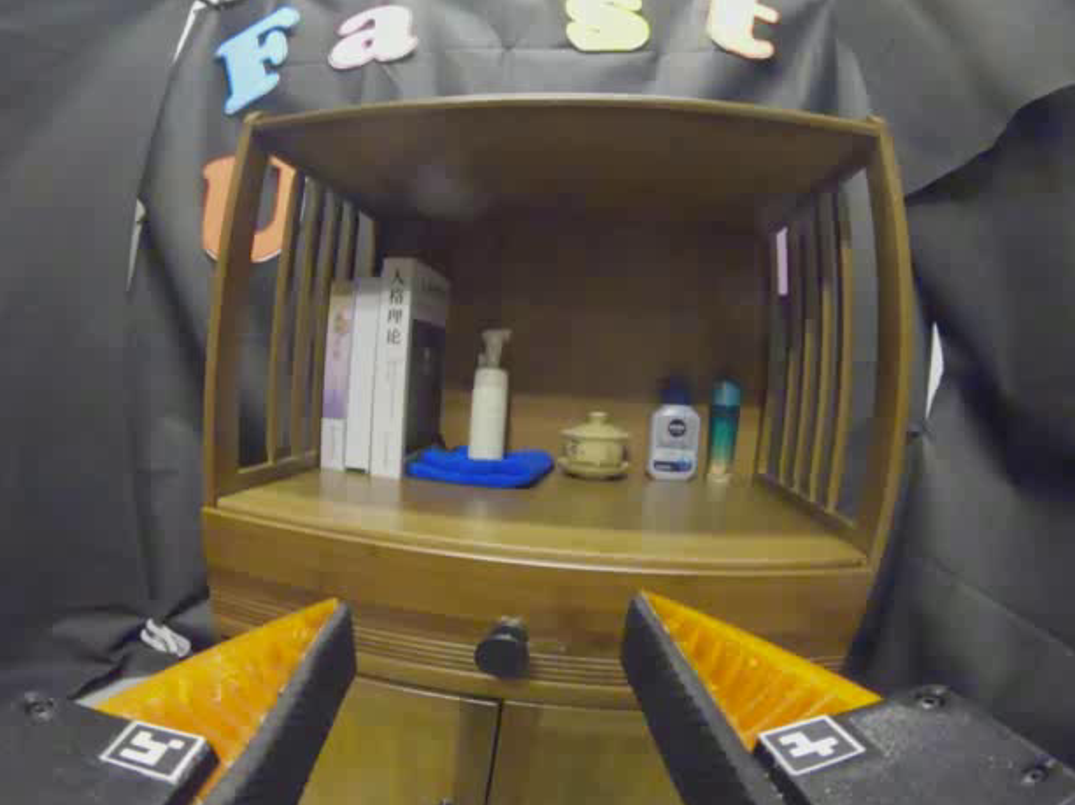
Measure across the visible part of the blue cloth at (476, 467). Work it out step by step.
True size ≈ 15.5 cm
Edge pixels: (407, 466), (549, 469)
Size in pixels = √((549 − 407)² + (469 − 466)²) = 142 px
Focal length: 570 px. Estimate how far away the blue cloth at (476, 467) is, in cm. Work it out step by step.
Distance = focal length × true size ÷ size in pixels = 570 × 15.5 ÷ 142 = 62.2 cm
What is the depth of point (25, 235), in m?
0.752
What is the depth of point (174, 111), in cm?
107.7
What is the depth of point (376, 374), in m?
0.593
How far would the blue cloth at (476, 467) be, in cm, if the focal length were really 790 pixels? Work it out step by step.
Distance = focal length × true size ÷ size in pixels = 790 × 15.5 ÷ 142 = 86.2 cm
